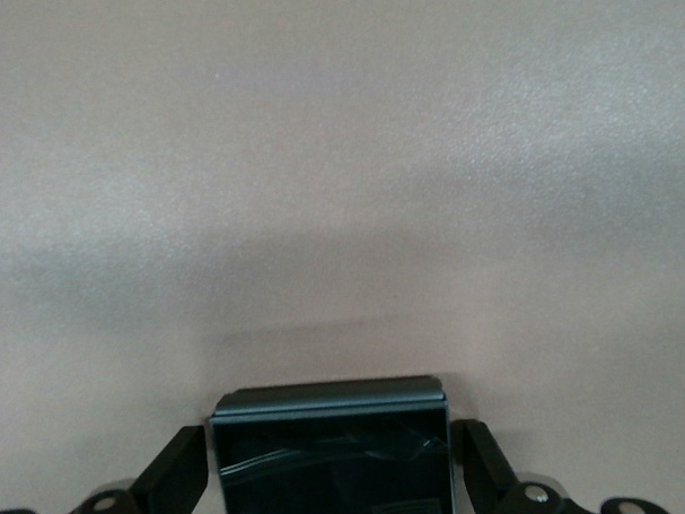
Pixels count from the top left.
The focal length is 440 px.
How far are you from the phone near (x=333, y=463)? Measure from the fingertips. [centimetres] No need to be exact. 3 centimetres.
